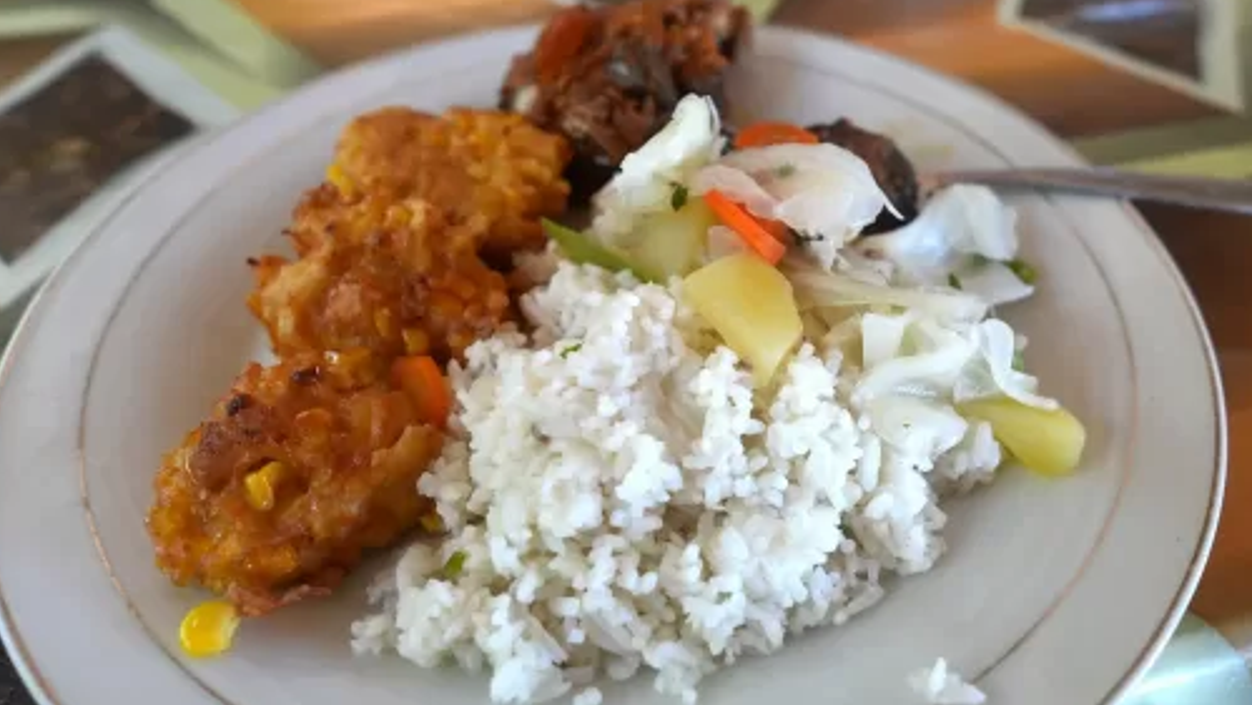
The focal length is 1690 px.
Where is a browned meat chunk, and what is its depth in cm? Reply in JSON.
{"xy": [623, 74], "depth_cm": 38.9}
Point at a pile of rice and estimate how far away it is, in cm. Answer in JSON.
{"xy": [653, 505], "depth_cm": 30.5}
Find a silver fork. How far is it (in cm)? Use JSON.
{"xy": [1195, 194], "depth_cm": 37.4}
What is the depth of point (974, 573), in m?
0.302
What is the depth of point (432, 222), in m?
0.347
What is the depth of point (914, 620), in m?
0.296
